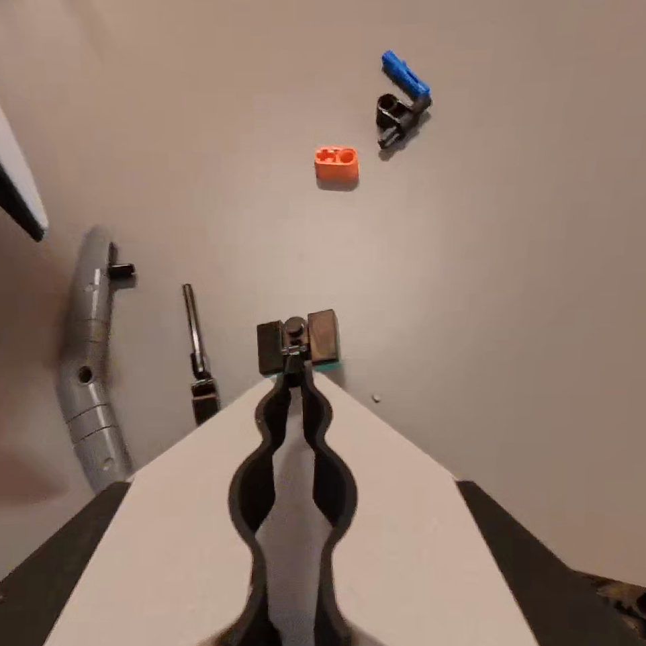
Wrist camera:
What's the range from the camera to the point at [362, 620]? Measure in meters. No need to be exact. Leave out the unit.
0.06

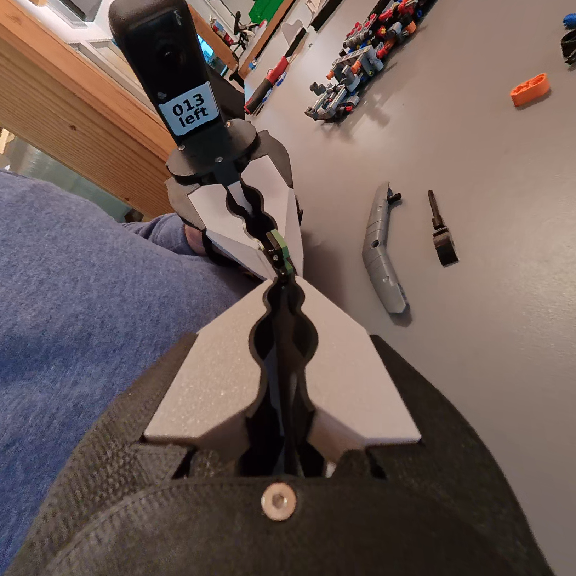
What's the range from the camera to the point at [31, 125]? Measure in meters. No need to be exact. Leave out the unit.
0.61

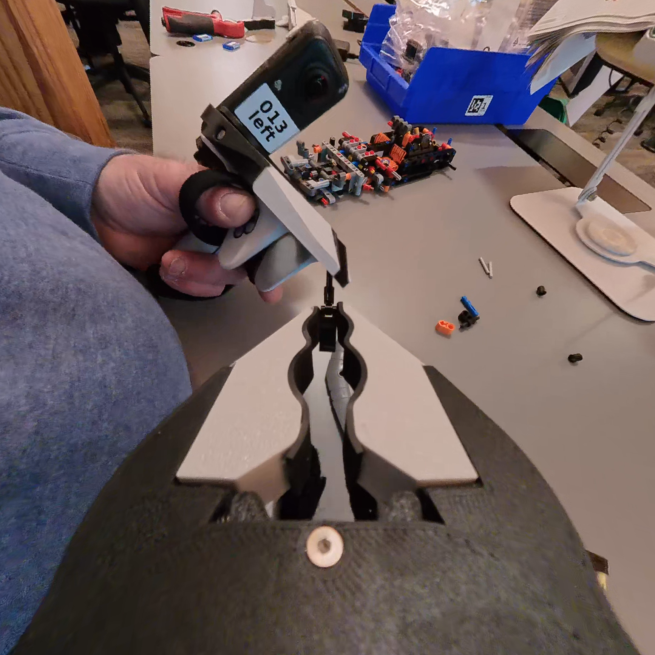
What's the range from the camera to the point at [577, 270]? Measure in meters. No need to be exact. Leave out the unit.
0.36

